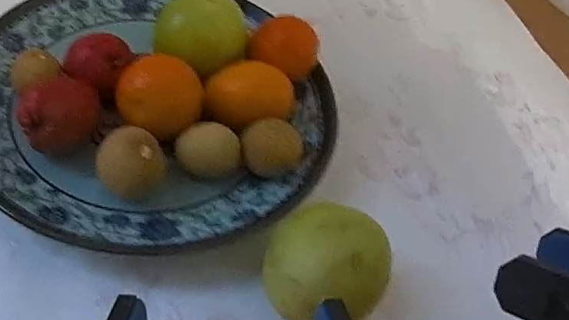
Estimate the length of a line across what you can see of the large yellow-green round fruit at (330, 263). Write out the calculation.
Actual span ≈ 4.4 cm
Edge pixels: (262, 275), (391, 253)
Span in the image = √((391 - 262)² + (275 - 253)²) = 131 px
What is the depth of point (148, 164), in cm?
16.5
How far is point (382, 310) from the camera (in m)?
0.178
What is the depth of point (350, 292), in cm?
14.3
